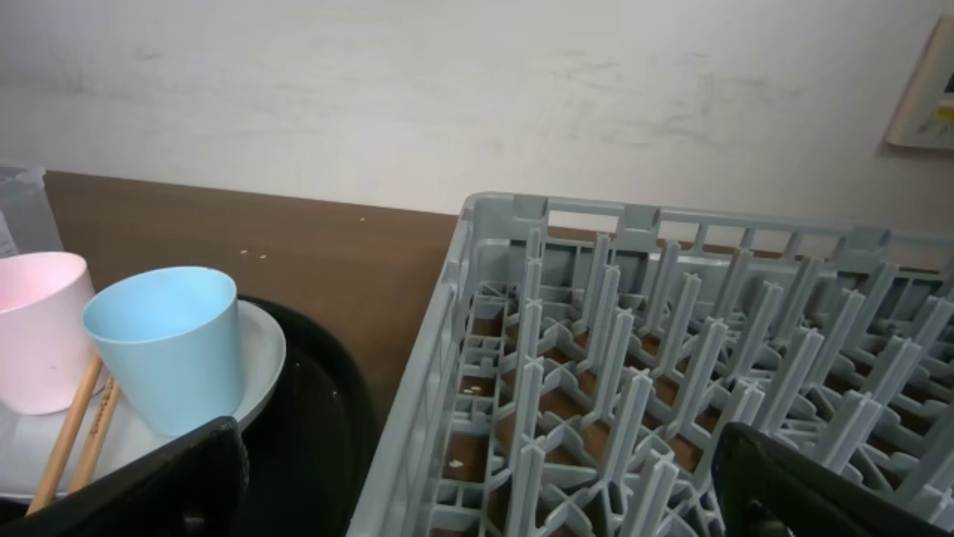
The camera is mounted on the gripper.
**Question:** In this image, how far are the gripper's fingertips from the blue cup seen at <160, 319>?
**Answer:** roughly 290 millimetres

**Question:** Lateral offset, tool tip to the pink cup seen at <48, 351>?
**Answer:** left by 251 millimetres

**Question:** How far back from the lens is the pink cup seen at <48, 351>?
**Answer:** roughly 283 millimetres

